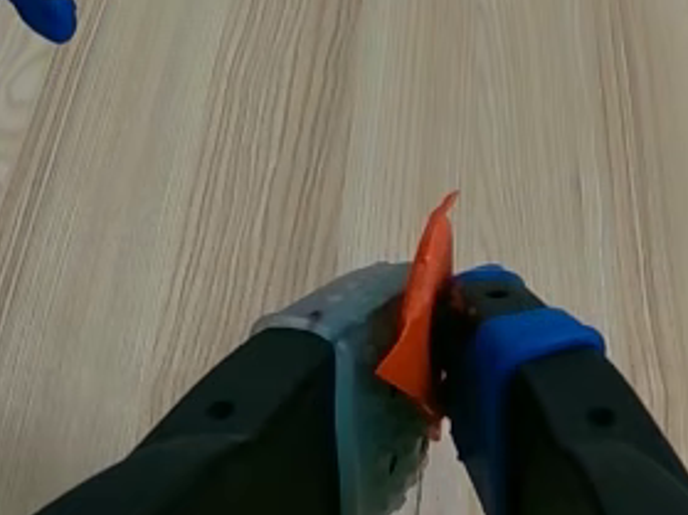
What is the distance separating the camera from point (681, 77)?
0.634m

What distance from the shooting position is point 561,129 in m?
0.593

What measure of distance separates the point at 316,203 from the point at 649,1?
1.018ft

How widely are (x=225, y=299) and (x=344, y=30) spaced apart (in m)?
0.208

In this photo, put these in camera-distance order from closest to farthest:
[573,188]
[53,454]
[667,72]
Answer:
[53,454]
[573,188]
[667,72]

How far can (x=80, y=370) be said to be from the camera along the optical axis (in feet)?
1.548

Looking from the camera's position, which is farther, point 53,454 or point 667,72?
point 667,72

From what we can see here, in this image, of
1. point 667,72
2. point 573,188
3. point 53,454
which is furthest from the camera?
point 667,72

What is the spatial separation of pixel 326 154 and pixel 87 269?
14.4 cm

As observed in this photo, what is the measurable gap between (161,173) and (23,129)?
0.244ft

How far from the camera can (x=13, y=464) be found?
1.458 feet

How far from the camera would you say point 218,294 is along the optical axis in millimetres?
502

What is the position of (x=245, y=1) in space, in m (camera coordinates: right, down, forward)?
(-0.059, -0.158, 0.621)

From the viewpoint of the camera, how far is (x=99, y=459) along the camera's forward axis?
449mm

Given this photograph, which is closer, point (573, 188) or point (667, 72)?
point (573, 188)

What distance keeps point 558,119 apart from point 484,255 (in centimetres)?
12.1

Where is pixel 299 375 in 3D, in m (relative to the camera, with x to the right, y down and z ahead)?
(-0.004, 0.012, 0.099)

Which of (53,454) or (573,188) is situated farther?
(573,188)

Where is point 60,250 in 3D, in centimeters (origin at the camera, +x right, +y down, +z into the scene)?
(-13.6, -0.3, 50.7)

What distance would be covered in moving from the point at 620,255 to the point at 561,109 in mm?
112

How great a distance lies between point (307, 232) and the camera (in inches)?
20.83

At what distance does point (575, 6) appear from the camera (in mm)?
661

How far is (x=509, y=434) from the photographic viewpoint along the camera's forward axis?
102 millimetres
